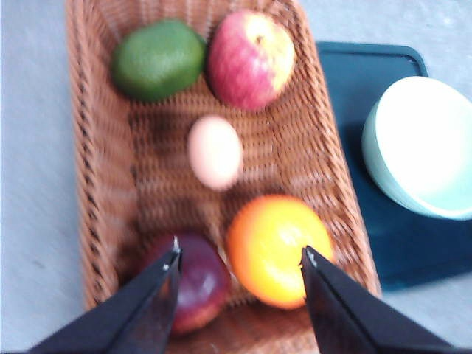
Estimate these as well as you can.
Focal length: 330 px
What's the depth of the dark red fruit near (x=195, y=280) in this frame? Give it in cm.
20.7
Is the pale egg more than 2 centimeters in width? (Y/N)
Y
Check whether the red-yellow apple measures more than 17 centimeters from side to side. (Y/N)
N
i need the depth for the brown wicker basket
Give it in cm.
22.1
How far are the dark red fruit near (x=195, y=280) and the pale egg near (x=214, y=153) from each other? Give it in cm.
9.7
